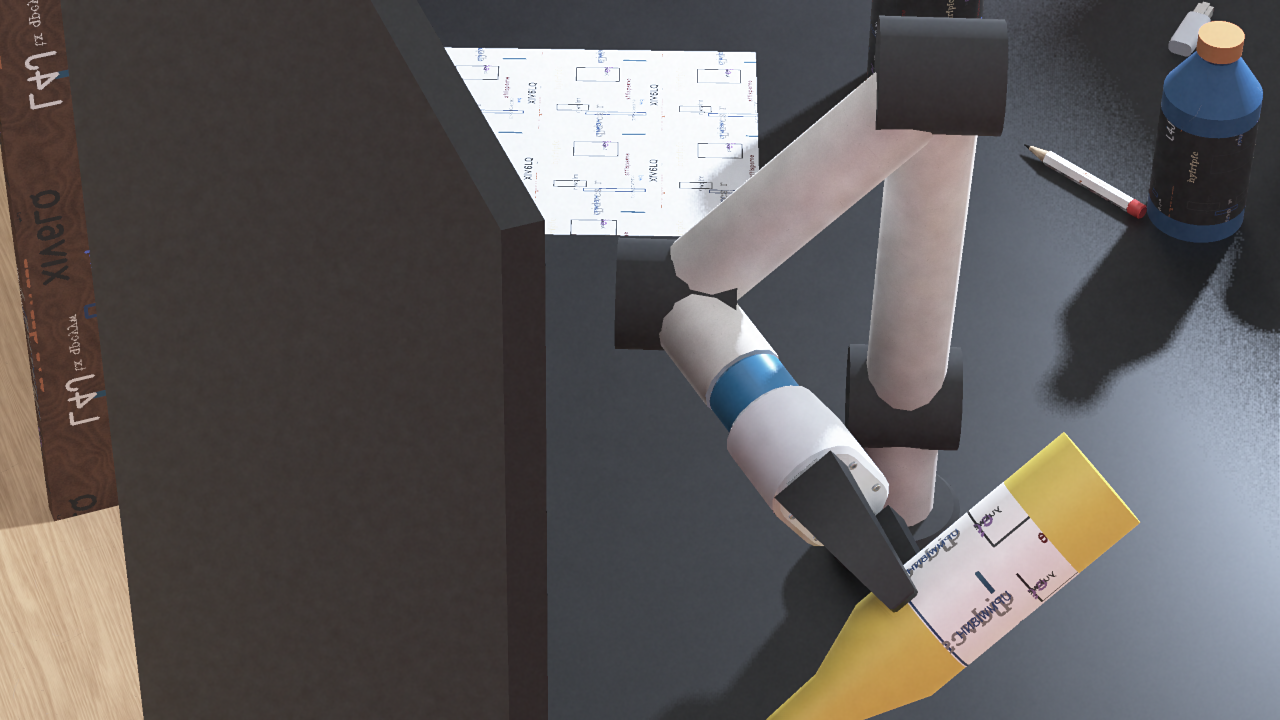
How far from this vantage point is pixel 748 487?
7.262 ft

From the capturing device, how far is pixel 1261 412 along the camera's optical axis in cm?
227.2

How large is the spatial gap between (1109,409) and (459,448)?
27.71 inches

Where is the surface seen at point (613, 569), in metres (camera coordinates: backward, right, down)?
(-2.158, -0.016, 0.127)

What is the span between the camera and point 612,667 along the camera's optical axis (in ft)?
6.876

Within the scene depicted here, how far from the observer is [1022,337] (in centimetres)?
232.4

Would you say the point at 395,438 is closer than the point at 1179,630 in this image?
Yes

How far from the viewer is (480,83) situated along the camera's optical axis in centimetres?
252.4

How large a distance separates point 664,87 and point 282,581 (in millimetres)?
510

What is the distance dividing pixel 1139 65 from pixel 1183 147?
0.208 metres

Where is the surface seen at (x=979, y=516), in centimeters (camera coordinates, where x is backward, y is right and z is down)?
(-179.5, 17.2, 7.9)

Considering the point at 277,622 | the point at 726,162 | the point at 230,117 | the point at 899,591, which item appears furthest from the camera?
the point at 726,162

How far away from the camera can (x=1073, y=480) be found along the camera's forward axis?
5.834 ft

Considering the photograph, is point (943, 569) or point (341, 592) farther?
point (341, 592)

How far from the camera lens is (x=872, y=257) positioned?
7.822 ft

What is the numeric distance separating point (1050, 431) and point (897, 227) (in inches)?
14.17

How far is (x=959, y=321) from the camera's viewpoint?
233.6 cm
